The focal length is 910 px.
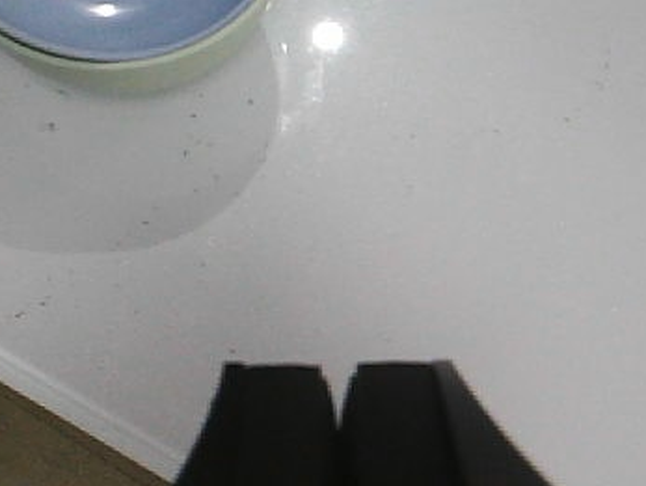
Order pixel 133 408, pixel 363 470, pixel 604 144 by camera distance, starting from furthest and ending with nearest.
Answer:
pixel 604 144 → pixel 133 408 → pixel 363 470

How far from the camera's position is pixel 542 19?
0.407m

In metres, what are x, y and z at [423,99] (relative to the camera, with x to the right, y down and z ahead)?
(0.043, -0.061, 0.389)

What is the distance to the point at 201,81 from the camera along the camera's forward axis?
15.17 inches

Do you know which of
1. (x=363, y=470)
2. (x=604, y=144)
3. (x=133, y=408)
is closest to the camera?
(x=363, y=470)

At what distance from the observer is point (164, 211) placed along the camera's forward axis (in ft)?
1.195

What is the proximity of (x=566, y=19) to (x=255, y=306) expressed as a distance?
192 millimetres

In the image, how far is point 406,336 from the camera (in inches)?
13.91

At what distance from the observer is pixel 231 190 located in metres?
0.369

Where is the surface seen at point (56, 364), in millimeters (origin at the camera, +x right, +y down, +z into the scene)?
(-98, 44, 342)

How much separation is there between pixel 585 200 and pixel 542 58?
0.068m

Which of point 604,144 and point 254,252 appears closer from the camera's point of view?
point 254,252

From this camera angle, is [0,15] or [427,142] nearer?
[0,15]

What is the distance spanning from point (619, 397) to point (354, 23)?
0.622 feet

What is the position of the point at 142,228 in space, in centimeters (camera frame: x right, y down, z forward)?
(-7.1, -0.6, 36.1)

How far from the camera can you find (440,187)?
0.376m

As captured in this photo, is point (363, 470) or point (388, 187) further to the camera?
point (388, 187)

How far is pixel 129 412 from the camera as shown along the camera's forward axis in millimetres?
338

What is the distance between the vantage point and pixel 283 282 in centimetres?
35.8

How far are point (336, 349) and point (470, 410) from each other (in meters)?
0.249

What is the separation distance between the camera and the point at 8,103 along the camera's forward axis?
1.234 ft

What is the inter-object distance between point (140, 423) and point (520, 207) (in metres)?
0.171

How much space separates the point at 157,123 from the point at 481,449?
303 millimetres
